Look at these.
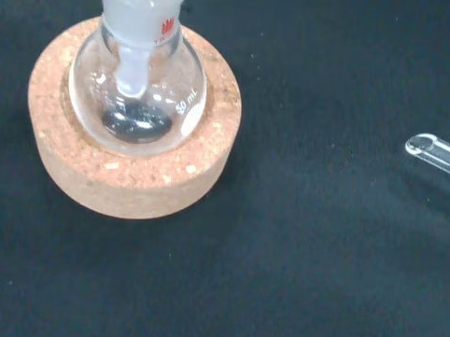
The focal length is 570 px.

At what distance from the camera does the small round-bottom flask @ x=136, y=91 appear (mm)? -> 196 mm
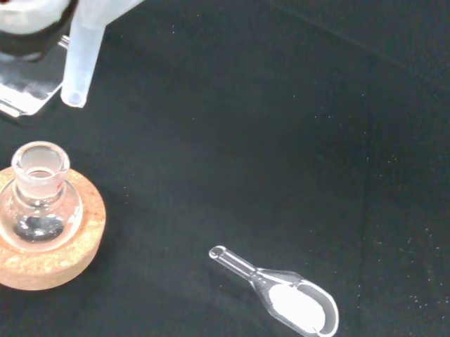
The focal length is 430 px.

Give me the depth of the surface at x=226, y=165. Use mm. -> 383 mm
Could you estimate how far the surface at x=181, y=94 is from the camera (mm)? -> 412 mm
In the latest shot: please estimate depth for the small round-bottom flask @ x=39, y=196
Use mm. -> 233 mm
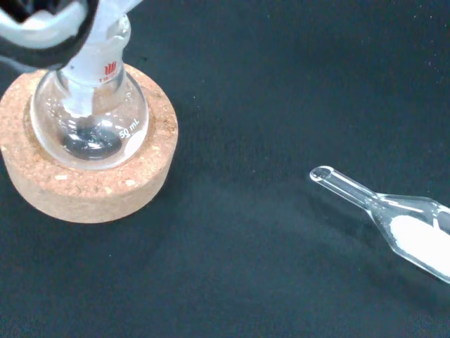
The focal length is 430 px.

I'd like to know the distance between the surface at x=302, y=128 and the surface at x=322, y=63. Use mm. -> 65 mm
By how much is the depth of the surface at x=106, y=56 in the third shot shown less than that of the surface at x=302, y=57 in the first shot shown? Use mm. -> 126 mm
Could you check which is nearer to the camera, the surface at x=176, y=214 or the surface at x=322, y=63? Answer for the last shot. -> The surface at x=176, y=214
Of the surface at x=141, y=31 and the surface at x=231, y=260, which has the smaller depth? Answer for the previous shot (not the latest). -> The surface at x=231, y=260
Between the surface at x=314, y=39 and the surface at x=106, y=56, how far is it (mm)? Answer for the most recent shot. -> 203 mm
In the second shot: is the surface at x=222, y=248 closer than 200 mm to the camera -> No
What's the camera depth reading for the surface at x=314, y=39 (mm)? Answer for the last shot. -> 316 mm
